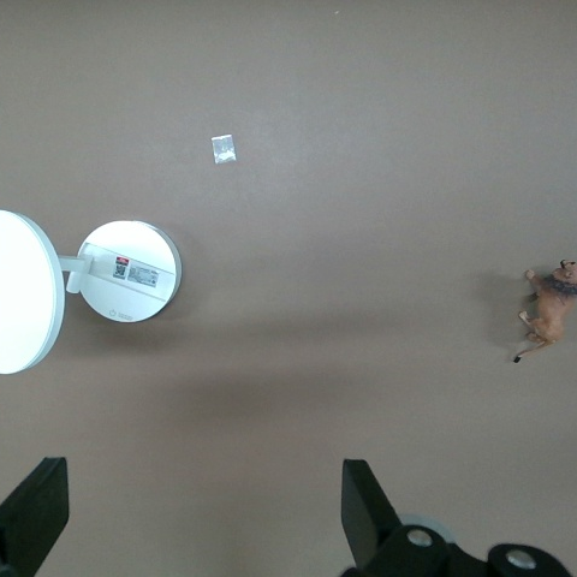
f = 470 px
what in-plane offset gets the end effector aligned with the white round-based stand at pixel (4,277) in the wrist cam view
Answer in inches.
6.1 in left, 2.3 in up.

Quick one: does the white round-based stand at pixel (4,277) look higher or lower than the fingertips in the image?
Higher.

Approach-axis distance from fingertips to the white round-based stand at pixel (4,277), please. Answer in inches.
Roughly 6.8 in.

